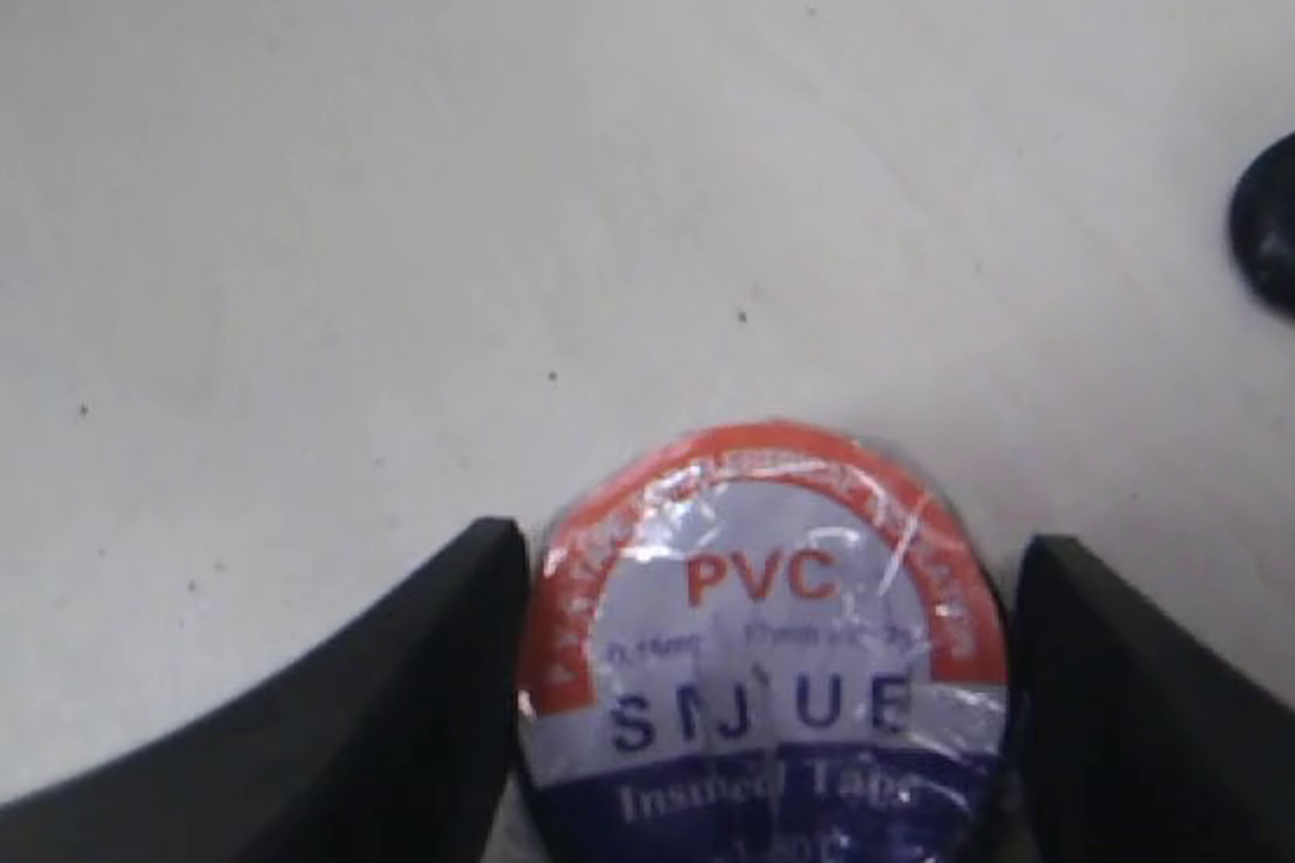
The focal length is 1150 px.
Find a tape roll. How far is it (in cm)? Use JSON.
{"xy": [764, 675], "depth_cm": 10.4}
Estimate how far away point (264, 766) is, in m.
0.071
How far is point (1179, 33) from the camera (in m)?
0.157
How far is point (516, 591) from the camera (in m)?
0.112
